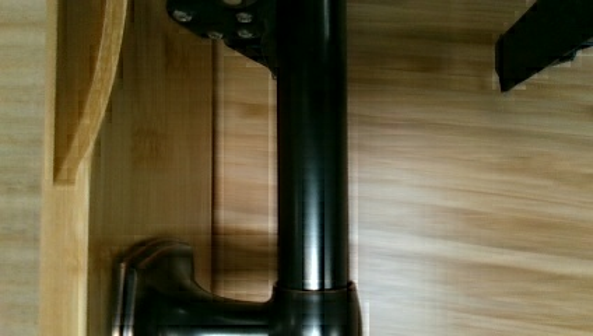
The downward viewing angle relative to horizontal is 85 deg.
